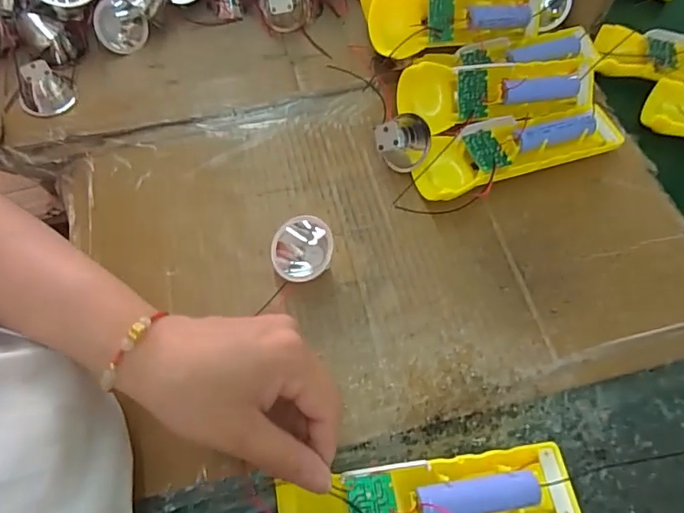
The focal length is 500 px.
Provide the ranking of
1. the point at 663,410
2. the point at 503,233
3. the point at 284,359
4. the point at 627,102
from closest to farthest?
the point at 284,359 → the point at 663,410 → the point at 503,233 → the point at 627,102

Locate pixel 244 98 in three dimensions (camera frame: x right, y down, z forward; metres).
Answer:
(-0.080, -0.129, 0.400)

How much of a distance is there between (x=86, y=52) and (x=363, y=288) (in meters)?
0.297

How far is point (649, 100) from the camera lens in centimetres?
40.7

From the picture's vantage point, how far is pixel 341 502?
0.266 meters

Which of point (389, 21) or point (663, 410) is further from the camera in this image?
point (389, 21)

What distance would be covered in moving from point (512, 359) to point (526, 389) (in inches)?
0.75

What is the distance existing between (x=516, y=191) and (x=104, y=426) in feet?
1.011

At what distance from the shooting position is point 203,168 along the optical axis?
382 millimetres

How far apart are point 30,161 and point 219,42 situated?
0.181m

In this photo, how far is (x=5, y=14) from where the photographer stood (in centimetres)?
36.8

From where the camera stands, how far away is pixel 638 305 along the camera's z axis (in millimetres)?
332

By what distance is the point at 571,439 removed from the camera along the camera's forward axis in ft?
1.005

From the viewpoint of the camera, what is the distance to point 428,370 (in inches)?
12.58

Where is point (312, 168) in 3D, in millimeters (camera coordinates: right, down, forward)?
(-23, -68, 380)

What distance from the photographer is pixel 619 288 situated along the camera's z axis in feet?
1.110

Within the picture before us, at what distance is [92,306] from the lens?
23.9cm

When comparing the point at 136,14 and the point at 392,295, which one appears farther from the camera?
the point at 136,14

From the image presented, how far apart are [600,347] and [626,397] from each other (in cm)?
3.2

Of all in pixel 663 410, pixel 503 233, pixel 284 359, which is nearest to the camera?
pixel 284 359

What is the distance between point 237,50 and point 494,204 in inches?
9.92

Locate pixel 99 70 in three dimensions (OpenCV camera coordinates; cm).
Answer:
(-19.9, -15.3, 39.6)

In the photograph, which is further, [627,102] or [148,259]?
[627,102]
